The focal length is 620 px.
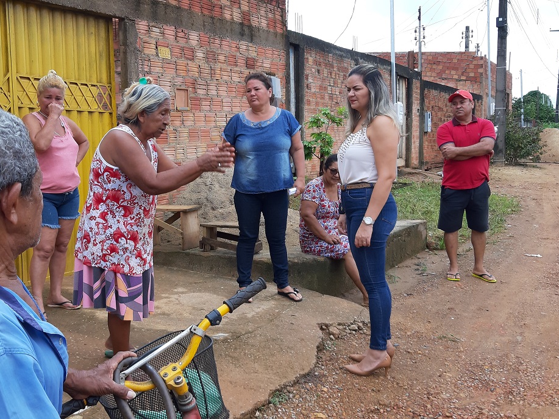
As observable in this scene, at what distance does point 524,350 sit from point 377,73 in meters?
2.38

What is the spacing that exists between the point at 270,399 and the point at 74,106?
3.40m

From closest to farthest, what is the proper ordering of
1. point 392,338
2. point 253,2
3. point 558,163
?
point 392,338, point 253,2, point 558,163

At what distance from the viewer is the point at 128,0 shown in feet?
19.5

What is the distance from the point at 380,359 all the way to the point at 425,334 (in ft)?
4.05

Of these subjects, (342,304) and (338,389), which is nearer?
(338,389)

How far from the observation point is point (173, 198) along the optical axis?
22.3 feet

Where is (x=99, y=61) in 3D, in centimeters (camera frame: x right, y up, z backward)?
(-174, 144, -584)

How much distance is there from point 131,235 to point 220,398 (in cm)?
117

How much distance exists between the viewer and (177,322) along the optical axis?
429 cm

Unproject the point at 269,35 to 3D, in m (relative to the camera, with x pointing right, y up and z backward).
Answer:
(-0.15, 2.42, -8.61)

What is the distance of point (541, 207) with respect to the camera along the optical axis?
12219 mm

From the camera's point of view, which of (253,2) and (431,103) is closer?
(253,2)

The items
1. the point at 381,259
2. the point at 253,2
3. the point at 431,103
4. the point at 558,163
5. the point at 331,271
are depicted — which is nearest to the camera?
the point at 381,259

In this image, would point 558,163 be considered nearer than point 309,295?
No

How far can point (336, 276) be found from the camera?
604cm

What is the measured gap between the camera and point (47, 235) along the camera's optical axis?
3975 mm

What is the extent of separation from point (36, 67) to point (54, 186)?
5.57ft

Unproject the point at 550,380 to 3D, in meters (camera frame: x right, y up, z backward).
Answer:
(1.72, -1.10, -4.12)

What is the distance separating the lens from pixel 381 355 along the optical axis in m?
3.90

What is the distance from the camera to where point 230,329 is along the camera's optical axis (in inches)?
165

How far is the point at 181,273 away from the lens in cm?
571

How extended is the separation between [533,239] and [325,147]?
3456 mm
